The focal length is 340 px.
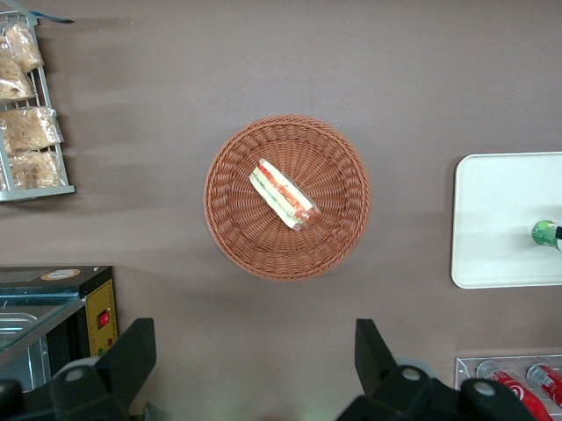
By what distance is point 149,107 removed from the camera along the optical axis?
59.5 cm

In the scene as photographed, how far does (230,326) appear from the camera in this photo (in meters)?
0.66

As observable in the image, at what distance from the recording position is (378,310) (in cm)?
67.1

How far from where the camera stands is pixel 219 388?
68.0 centimetres

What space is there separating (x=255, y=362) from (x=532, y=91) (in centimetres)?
71.7

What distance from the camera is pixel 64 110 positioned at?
0.59 metres

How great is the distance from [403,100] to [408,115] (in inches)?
1.09

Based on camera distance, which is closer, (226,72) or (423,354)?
(226,72)

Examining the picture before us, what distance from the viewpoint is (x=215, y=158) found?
557 mm

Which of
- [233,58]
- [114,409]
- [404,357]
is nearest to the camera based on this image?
[114,409]

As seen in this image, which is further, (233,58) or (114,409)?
(233,58)

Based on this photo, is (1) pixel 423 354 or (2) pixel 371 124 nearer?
(2) pixel 371 124

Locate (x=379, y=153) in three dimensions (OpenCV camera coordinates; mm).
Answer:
(175, -113, 616)

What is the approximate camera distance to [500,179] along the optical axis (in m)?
0.62

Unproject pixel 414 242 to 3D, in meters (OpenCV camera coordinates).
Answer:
(0.247, 0.052, 0.643)

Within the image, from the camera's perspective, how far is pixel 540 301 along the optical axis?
2.186ft

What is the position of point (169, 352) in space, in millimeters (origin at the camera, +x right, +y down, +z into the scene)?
(-226, 273, 673)

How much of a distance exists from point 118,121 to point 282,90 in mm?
293

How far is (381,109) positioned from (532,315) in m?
0.51

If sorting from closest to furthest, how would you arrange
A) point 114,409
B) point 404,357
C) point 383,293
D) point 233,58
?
point 114,409 → point 233,58 → point 383,293 → point 404,357

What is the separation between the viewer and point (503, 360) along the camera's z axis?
680mm

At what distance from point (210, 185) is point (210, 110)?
14.1 centimetres

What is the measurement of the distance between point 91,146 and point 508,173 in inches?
29.77
